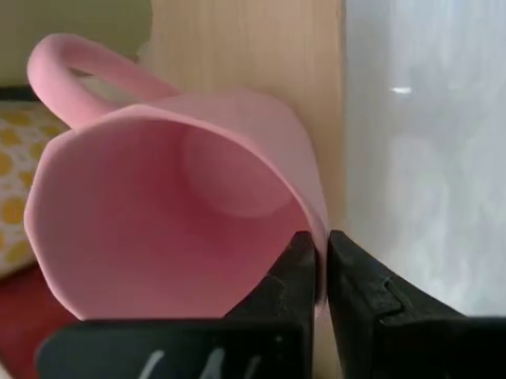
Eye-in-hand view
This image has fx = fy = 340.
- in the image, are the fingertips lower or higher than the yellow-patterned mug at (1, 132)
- Lower
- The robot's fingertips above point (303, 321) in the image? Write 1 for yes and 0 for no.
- 1
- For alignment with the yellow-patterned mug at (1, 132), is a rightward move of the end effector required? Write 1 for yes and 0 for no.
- 0
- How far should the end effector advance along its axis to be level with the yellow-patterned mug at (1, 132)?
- Roughly 5.5 cm
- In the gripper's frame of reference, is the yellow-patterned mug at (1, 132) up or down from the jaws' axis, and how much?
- Up 2.9 cm
